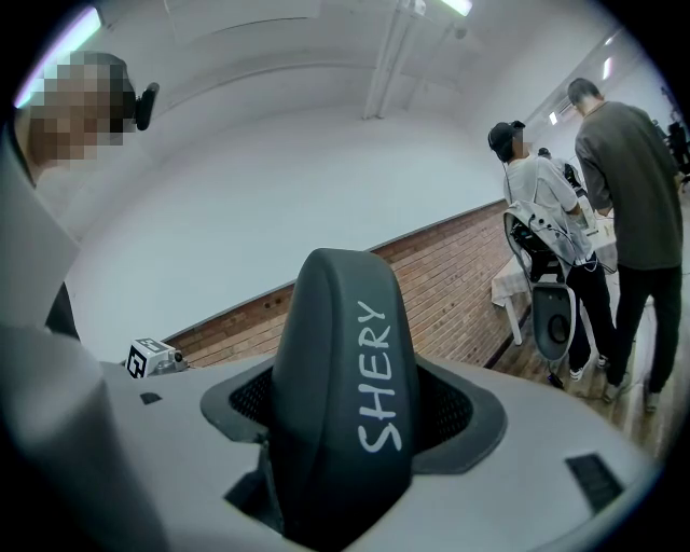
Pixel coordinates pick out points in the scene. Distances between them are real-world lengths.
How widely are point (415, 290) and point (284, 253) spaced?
93.1cm

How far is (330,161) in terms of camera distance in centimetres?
113.1

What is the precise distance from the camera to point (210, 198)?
0.912 metres

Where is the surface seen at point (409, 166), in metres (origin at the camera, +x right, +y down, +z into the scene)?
(0.574, -0.990, 1.257)

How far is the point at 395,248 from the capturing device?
1190mm

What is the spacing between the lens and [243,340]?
89.8 cm

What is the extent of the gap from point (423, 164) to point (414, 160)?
0.094 m

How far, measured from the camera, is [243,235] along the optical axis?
90.5cm

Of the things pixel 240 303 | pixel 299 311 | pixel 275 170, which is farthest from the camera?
pixel 275 170

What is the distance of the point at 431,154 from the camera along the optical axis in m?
1.367

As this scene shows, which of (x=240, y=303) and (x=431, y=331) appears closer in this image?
(x=240, y=303)

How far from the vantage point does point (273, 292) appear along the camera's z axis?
0.991 meters

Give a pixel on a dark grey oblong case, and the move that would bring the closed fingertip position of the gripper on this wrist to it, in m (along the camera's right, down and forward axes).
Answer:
(343, 367), offset (0.006, -0.016, -0.044)

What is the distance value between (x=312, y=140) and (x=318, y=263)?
62.56 inches

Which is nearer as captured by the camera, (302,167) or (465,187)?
(302,167)

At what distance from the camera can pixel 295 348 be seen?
0.075 metres

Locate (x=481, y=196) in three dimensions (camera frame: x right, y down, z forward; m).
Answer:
(1.474, -0.865, 1.368)

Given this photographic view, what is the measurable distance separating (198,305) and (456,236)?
2.050 metres
